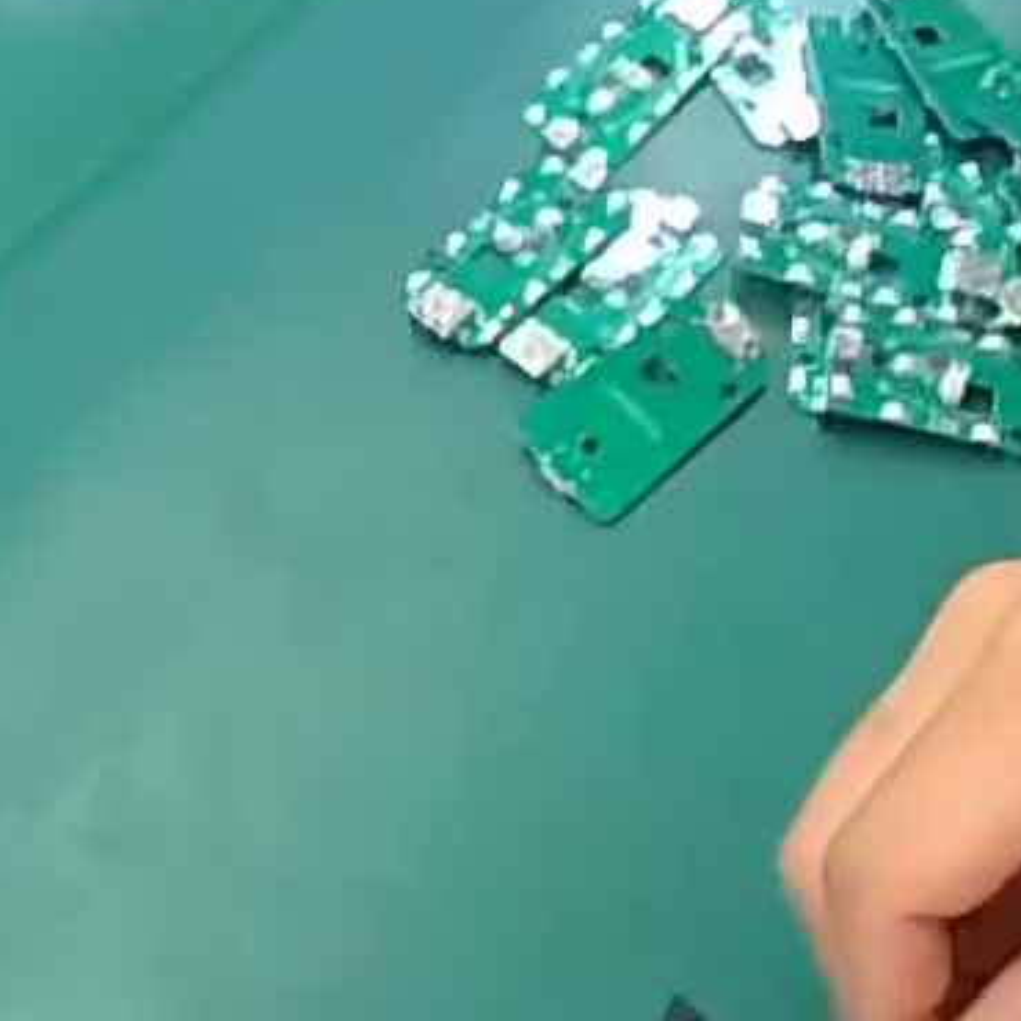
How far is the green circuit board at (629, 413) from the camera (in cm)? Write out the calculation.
Endpoints: (547, 486), (745, 318)
True size: about 6.2 cm
Size in the image = sqrt((745 - 547)^2 + (486 - 318)^2) = 260 px
Focal length: about 1730 px
Distance = focal length * true size / size in the image = 1730 * 6.2 / 260 = 41.3 cm
